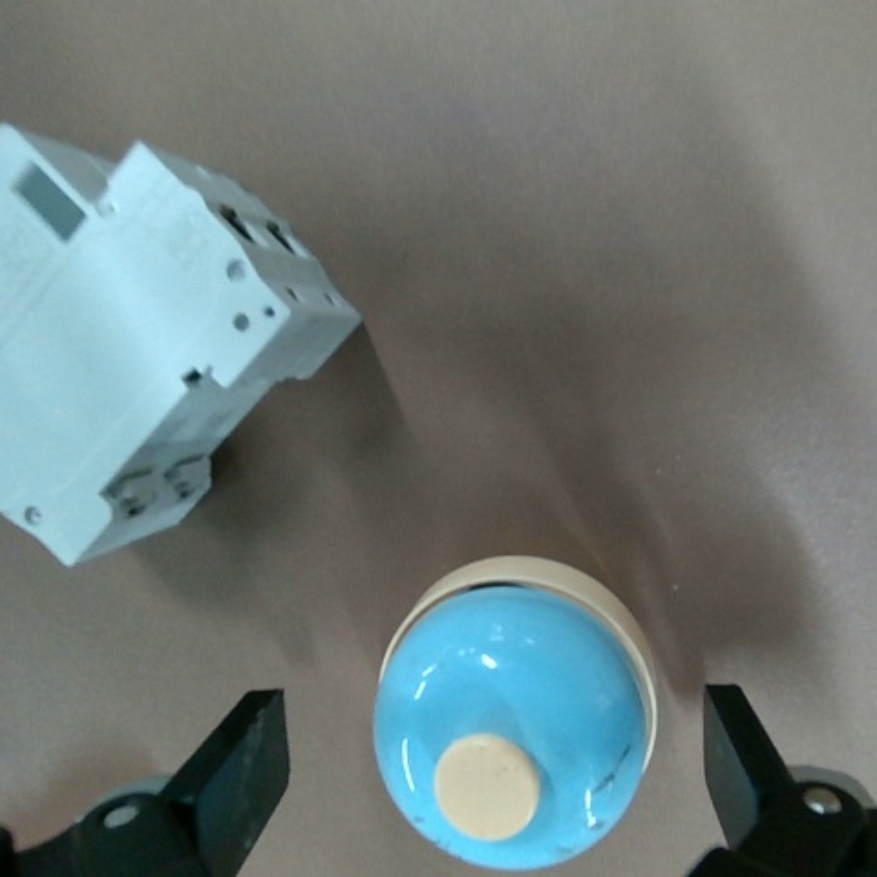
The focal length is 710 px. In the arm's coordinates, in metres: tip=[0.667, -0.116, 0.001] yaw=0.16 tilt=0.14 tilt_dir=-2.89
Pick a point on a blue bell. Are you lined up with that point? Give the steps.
Blue bell: at (510, 722)
Going straight down, the gripper lands at: (494, 698)
Offset right in the image ≈ 0.009 m
Offset up in the image ≈ 0.012 m (as if seen from straight overhead; perspective puts the point's pixel below the landing spot)
Image right, in the arm's axes = (cos(yaw), sin(yaw)) = (cos(0.16), sin(0.16)) = (0.987, 0.159)
Image up, in the arm's axes = (-sin(yaw), cos(yaw)) = (-0.159, 0.987)
Move = offset right · image right + offset up · image up = 0.009 · (0.987, 0.159) + 0.012 · (-0.159, 0.987) = (0.007, 0.013) m
New position = tip + move = (0.667, -0.116) + (0.007, 0.013) = (0.674, -0.103) m
Length of the move = √(0.007² + 0.013²) = 0.015 m
Lined up (within 0.02 m)? 0.015 < 0.02, so yes
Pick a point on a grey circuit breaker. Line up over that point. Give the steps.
Grey circuit breaker: at (119, 346)
Going straight down, the gripper lands at: (494, 698)
Offset right in the image ≈ -0.066 m
Offset up in the image ≈ 0.083 m
Image right, in the arm's axes = (cos(yaw), sin(yaw)) = (cos(0.16), sin(0.16)) = (0.987, 0.159)
Image up, in the arm's axes = (-sin(yaw), cos(yaw)) = (-0.159, 0.987)
Move = offset right · image right + offset up · image up = -0.066 · (0.987, 0.159) + 0.083 · (-0.159, 0.987) = (-0.078, 0.071) m
New position = tip + move = (0.667, -0.116) + (-0.078, 0.071) = (0.589, -0.045) m
Length of the move = √((-0.078)² + 0.071²) = 0.105 m
Lined up already (within 0.02 m)? 0.105 ≥ 0.02, so no
